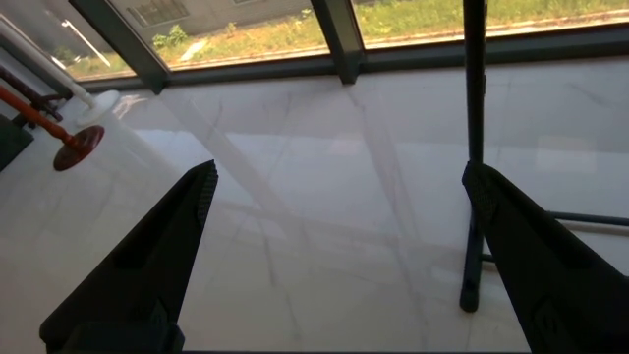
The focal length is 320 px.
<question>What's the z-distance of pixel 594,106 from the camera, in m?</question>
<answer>0.714 m</answer>
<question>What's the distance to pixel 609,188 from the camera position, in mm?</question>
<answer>597 mm</answer>
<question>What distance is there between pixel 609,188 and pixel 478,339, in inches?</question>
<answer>15.0 in</answer>
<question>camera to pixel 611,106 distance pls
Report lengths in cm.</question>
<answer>69.8 cm</answer>
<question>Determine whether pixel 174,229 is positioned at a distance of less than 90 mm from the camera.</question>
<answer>Nope</answer>
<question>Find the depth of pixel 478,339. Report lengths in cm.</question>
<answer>53.1 cm</answer>
